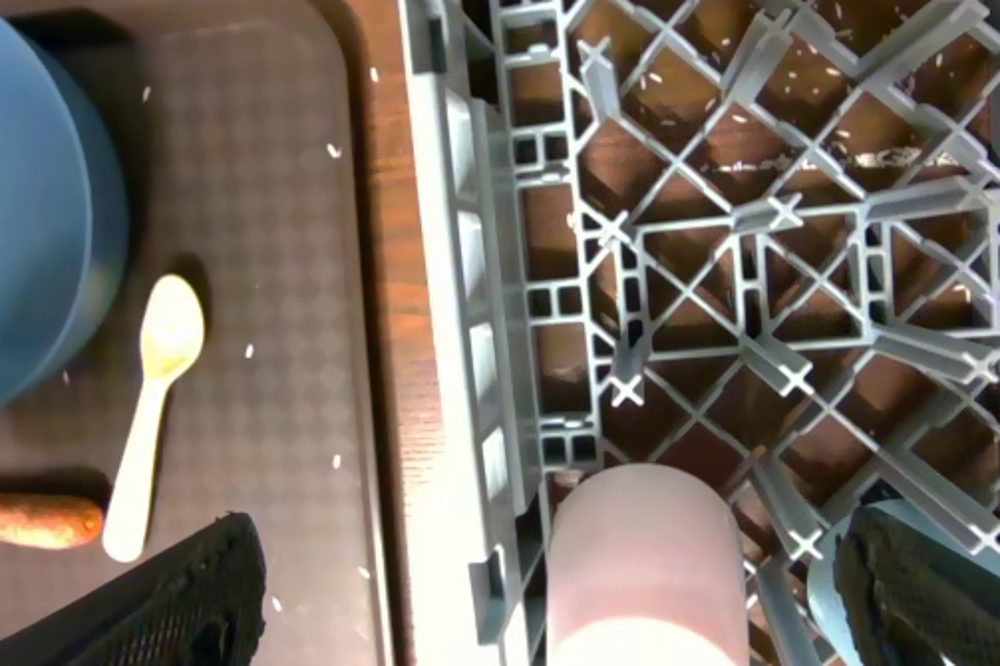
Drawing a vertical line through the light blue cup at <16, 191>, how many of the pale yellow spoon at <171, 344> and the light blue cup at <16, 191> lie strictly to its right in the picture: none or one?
one
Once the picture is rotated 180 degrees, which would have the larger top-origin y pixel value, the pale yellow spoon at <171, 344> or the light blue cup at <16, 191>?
the light blue cup
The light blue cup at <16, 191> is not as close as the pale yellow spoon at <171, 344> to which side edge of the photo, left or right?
right
